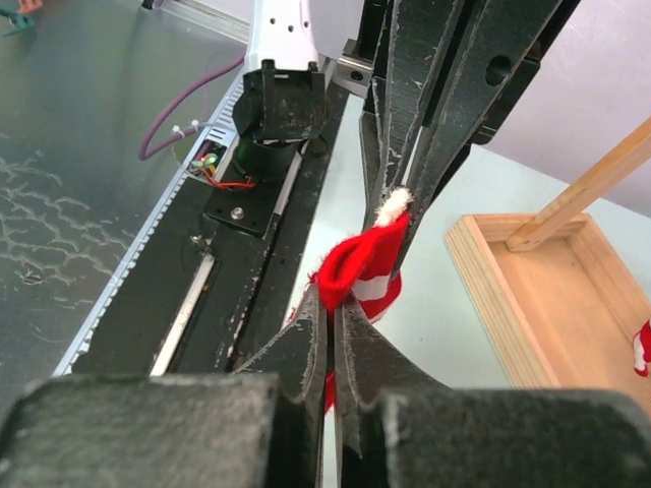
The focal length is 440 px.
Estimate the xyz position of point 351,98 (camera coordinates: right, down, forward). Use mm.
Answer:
(42, -236, 709)

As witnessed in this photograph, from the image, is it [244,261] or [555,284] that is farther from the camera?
[555,284]

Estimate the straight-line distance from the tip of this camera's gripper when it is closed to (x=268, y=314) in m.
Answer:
0.311

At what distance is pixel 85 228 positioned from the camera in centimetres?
43.3

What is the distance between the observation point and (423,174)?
5.97 inches

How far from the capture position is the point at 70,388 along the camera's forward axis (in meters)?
0.034

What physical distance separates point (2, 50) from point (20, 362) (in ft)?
1.322

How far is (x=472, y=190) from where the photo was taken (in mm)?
664

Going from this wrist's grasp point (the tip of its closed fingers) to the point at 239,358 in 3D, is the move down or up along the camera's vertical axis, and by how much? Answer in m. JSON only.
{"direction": "down", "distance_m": 0.091}

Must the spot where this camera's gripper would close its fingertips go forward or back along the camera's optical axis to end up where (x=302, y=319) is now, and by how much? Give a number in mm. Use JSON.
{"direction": "back", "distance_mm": 42}

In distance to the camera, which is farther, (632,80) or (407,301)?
(632,80)

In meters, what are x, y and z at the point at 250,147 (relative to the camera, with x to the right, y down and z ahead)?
(-0.084, -0.108, 0.497)

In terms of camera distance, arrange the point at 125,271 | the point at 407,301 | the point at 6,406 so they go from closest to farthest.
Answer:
1. the point at 6,406
2. the point at 125,271
3. the point at 407,301

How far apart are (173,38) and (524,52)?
640 millimetres

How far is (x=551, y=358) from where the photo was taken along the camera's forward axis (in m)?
0.516

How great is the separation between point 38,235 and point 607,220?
819 millimetres

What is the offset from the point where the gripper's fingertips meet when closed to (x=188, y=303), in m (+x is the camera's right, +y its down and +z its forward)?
(-0.133, 0.040, 0.274)

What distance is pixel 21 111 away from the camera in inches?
19.27

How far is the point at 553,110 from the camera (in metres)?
0.733

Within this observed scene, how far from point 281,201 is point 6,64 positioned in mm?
362

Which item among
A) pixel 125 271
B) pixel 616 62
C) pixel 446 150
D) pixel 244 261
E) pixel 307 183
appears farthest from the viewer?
pixel 616 62

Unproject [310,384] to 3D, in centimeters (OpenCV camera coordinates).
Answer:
(-0.2, 2.3, 7.2)

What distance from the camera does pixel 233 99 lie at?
60.8cm

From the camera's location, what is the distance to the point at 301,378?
75 millimetres

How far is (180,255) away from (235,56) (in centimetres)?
37.4

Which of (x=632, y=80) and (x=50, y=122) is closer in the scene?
(x=50, y=122)

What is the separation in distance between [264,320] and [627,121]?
0.694 metres
